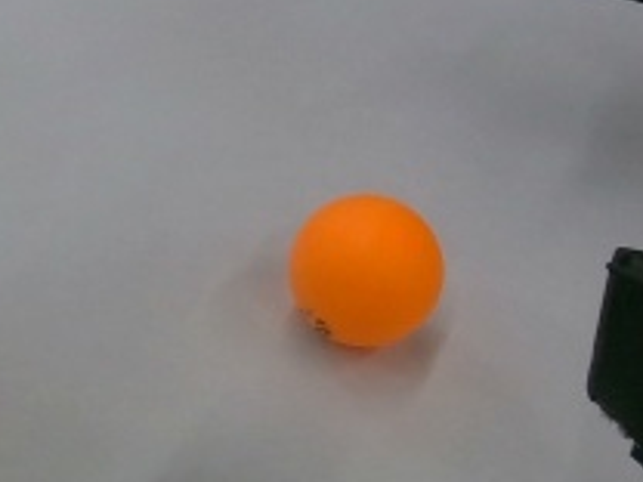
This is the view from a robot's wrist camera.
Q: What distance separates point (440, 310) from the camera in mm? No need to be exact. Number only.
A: 206
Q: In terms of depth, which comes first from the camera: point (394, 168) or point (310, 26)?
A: point (394, 168)
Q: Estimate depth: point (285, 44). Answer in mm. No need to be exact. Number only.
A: 328
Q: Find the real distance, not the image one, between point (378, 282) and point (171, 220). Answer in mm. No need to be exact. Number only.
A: 81
